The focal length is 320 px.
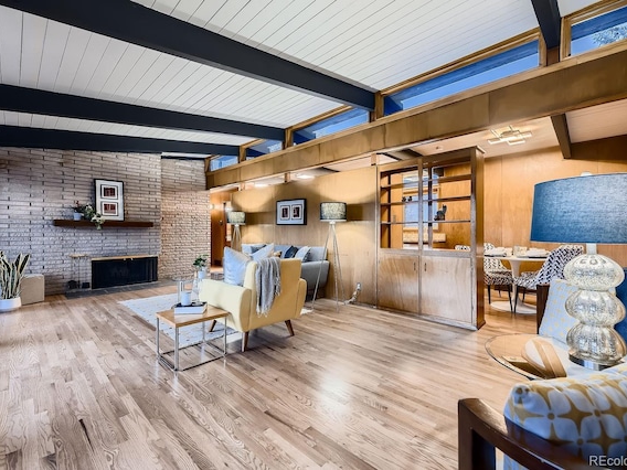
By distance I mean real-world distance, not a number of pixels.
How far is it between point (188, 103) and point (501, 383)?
4.76 m

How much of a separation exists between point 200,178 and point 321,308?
5.30 metres

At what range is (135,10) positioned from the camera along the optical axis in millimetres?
2367

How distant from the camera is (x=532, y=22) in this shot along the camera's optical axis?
2.90 m

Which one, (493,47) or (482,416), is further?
(493,47)

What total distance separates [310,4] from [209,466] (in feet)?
10.4

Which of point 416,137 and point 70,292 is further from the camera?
point 70,292

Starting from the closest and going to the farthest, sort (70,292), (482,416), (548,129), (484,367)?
(482,416) < (484,367) < (548,129) < (70,292)

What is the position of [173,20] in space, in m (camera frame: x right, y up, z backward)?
(-1.14, 1.75, -2.55)

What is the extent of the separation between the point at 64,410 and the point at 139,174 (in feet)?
19.7

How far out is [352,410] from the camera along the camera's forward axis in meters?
2.18

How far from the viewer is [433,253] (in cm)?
433

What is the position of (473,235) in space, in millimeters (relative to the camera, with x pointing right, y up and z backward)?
(1985, -7, -3979)

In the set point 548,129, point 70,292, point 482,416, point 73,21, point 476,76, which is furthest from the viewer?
point 70,292

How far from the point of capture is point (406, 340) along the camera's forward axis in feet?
11.7

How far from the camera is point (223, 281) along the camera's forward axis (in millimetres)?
3511

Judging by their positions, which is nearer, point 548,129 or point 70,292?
point 548,129

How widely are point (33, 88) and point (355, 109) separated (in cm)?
406

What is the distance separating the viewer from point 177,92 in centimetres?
396

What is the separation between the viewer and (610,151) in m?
5.07

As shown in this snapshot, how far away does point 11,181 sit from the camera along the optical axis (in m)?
5.56

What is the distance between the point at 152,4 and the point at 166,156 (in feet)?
19.1

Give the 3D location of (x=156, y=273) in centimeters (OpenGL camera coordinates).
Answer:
(-363, -88, -717)
